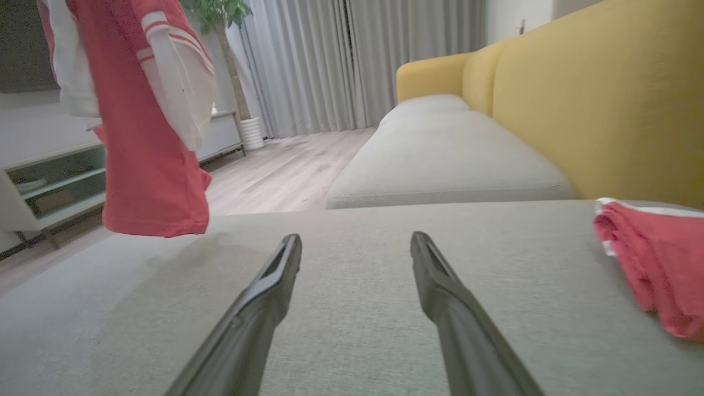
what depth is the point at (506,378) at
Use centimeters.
~5.6 cm

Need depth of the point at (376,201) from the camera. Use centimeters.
~61.4 cm

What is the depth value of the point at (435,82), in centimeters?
~249.3 cm

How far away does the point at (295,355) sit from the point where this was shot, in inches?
~8.4 in

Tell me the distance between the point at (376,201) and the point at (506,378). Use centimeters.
~56.4 cm

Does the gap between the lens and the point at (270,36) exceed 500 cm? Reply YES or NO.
NO

